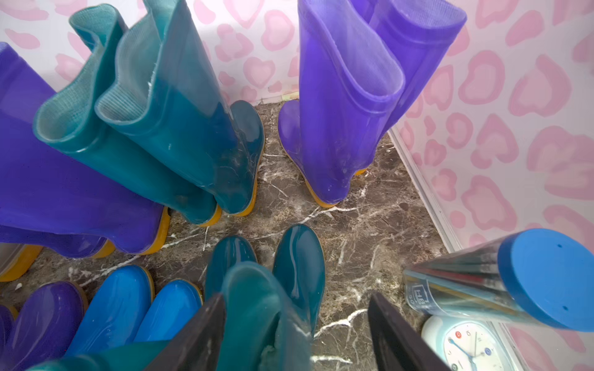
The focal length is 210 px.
Trimming the image from the top edge downward, which of the teal boot at column 164, row 104 or the purple boot at column 52, row 312 stays visible longer? -> the purple boot
Passing an item from the spot of the teal boot at column 164, row 104 to the spot of the purple boot at column 52, row 312, which image direction does it move: right or left? -> left
Using only one horizontal arrow key, which one, right or left, walks a crosshair from the purple boot at column 52, row 312 onto the teal boot at column 164, row 104? -> right
